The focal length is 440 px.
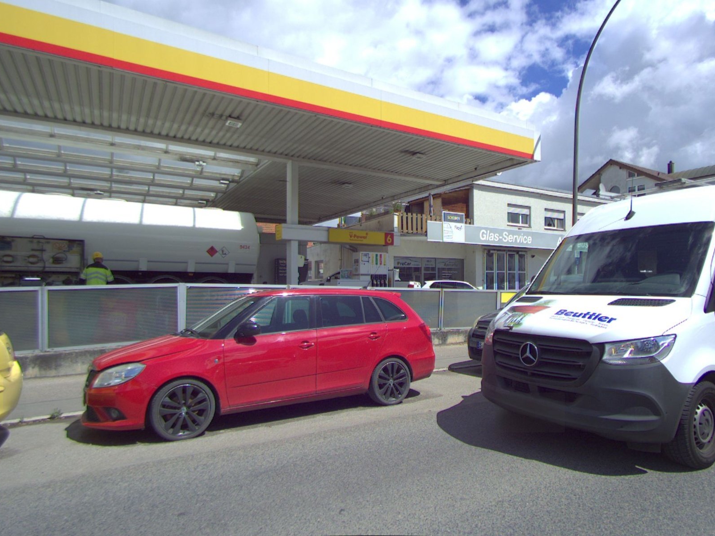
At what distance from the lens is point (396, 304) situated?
585cm

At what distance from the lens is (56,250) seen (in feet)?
39.0

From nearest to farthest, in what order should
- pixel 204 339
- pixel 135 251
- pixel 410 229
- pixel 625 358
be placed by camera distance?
pixel 625 358 < pixel 204 339 < pixel 135 251 < pixel 410 229

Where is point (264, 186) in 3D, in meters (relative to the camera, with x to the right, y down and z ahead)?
(-3.93, -3.31, 18.86)

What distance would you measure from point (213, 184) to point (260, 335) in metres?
15.9

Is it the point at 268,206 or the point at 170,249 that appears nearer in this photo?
the point at 170,249

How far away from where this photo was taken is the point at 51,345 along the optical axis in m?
7.22

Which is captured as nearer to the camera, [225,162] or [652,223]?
[652,223]

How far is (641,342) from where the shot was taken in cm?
364

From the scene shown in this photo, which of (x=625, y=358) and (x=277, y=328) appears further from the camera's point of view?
(x=277, y=328)

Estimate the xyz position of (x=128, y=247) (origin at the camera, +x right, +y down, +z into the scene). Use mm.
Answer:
(-6509, -561, 12797)

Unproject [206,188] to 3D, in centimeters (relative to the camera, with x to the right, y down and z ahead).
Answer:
(-652, -332, 1941)

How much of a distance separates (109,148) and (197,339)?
1149 centimetres

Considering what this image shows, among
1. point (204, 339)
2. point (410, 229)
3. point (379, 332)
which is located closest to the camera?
point (204, 339)

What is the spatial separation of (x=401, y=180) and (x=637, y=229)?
41.6 feet

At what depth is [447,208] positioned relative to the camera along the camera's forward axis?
22266 mm

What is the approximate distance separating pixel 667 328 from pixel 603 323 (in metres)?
0.47

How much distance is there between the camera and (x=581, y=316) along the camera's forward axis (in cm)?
402

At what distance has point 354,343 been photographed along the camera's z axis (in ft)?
17.5

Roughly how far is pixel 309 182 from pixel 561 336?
14.8 m

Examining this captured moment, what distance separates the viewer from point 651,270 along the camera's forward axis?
5474 mm

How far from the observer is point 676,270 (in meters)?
5.21

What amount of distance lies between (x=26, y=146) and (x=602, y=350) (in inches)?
671
